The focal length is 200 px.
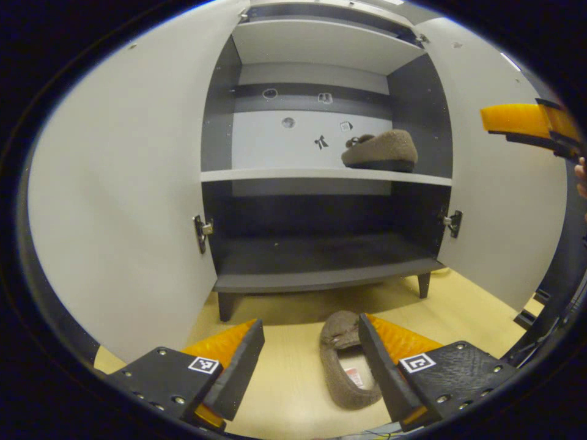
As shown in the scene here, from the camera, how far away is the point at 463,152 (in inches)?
10.35

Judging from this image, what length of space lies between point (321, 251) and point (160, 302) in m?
0.369

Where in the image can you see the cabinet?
(317, 177)

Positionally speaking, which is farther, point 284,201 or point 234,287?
point 284,201

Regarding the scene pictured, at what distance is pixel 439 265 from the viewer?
35.1cm

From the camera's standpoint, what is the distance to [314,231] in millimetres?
589

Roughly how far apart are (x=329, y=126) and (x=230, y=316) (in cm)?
63.4

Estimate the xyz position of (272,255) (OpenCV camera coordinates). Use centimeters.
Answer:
(-5.0, 9.2, 44.5)

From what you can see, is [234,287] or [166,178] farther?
[234,287]

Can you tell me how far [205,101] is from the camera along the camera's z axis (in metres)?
0.252

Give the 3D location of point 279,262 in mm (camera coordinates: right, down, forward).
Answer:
(-32, 104, 413)

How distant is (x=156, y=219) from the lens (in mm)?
173

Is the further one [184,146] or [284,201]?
[284,201]

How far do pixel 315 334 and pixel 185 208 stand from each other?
360 mm

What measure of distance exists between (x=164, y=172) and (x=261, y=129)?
387 millimetres

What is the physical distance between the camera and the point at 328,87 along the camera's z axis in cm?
45.9

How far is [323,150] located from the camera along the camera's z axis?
527 millimetres

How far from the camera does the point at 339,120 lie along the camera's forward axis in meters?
0.501
